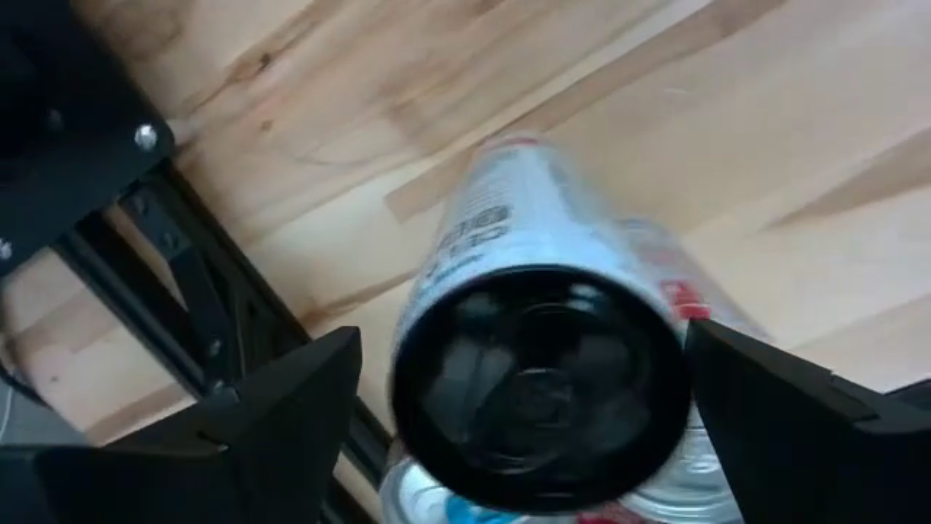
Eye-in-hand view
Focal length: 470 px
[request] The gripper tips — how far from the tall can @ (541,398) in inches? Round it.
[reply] 1
